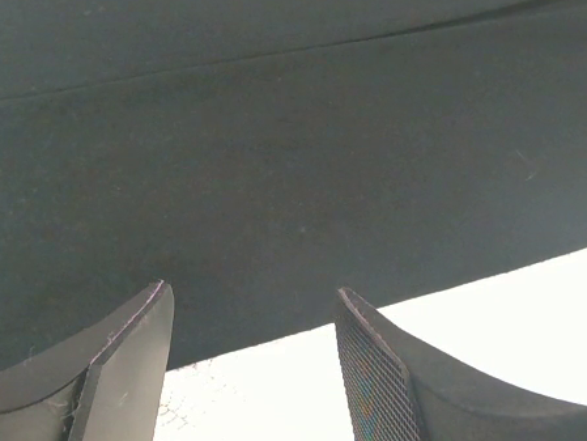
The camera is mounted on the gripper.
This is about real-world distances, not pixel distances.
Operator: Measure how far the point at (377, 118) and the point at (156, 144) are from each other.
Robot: 11.1 cm
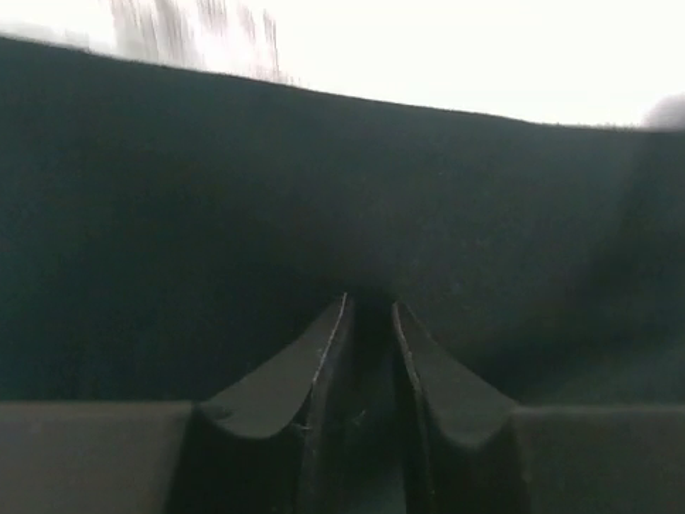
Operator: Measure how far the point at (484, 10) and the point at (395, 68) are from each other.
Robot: 2.7 cm
